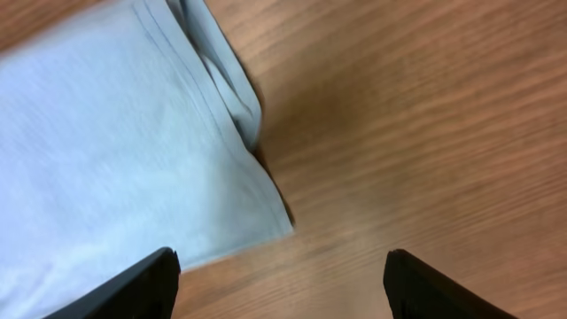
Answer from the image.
If the gripper moves 0.041m in the direction it points, is it still short of the cloth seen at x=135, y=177, or not? Return a boolean.
True
Is the cloth further left than the gripper is? Return a boolean.
True
